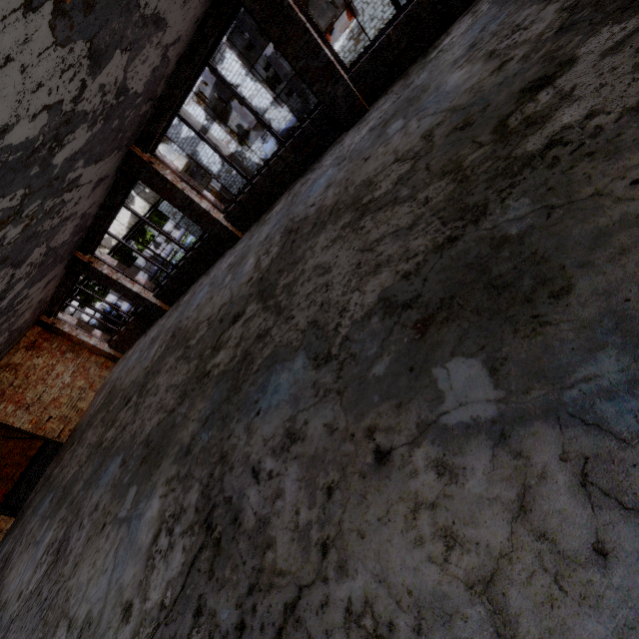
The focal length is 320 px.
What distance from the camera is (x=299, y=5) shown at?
5.74m

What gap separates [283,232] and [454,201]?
392 centimetres

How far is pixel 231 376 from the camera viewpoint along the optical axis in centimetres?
397

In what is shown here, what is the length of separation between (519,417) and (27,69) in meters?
4.71

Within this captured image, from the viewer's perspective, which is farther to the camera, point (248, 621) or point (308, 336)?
point (308, 336)

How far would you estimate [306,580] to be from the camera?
1.70 metres

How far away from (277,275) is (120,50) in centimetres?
347

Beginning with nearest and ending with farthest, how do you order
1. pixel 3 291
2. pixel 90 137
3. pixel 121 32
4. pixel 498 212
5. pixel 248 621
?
pixel 248 621 → pixel 498 212 → pixel 121 32 → pixel 90 137 → pixel 3 291

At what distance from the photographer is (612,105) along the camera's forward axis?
79.1 inches

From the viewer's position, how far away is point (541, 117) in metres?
2.45

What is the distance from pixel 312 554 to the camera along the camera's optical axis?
1.76 meters

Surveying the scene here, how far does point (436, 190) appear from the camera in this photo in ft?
9.66

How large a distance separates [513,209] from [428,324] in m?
0.96

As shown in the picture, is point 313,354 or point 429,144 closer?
point 313,354

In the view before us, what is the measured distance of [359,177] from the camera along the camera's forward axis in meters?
4.67

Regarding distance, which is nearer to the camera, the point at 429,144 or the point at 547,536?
the point at 547,536

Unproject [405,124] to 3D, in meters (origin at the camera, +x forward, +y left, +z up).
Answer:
(4.52, -1.22, 2.76)

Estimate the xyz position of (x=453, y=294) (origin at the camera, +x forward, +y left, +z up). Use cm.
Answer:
(208, -88, 17)

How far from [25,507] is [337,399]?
12907 millimetres

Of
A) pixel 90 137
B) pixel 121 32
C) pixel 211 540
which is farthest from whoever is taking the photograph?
pixel 90 137

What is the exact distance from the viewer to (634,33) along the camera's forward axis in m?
2.23

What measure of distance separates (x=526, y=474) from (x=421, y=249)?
5.87ft

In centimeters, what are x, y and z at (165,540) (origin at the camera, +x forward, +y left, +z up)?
(294, 142, -203)
